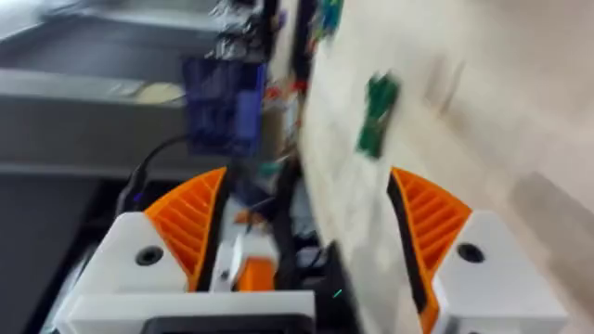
Given the spot at column 120, row 255 and the spot at column 55, row 68, return the one farther from the camera.
spot at column 55, row 68
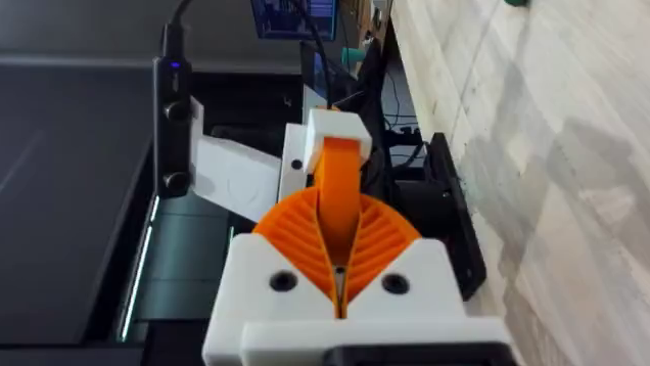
Given the spot at column 126, row 186 and the spot at column 509, row 128, return the one farther from the camera.
spot at column 126, row 186
